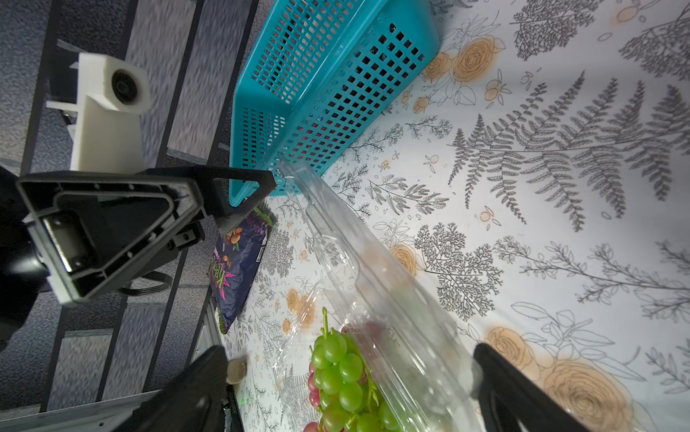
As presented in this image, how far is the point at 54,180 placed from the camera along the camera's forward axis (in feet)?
0.445

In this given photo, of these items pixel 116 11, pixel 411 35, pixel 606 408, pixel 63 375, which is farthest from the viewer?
pixel 63 375

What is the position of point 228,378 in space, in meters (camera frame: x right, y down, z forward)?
(-0.205, 0.265, 0.440)

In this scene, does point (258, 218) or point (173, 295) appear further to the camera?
point (173, 295)

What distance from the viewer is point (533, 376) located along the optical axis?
0.532 ft

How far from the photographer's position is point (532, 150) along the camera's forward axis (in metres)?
0.184

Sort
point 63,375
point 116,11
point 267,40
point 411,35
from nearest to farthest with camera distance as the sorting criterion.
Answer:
point 411,35 → point 267,40 → point 116,11 → point 63,375

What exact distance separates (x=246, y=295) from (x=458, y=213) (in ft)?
1.479

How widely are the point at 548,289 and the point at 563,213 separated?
4.8cm

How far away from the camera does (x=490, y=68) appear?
0.219 metres

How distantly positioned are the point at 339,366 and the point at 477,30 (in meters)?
0.311

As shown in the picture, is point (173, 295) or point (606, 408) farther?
point (173, 295)

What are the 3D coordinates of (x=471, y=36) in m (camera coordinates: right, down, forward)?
(0.121, -0.159, 0.238)

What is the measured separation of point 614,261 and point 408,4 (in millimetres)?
219

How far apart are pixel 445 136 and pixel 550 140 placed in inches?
3.27

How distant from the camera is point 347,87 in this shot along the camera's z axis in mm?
256

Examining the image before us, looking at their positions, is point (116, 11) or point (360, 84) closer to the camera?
point (360, 84)

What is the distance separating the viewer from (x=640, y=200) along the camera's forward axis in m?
0.141

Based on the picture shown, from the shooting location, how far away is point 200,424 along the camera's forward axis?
83 mm

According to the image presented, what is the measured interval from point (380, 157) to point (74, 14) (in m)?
0.572

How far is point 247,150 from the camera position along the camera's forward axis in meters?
0.428

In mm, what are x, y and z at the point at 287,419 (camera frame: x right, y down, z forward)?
(-79, 261, 345)

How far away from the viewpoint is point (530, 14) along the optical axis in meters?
0.202
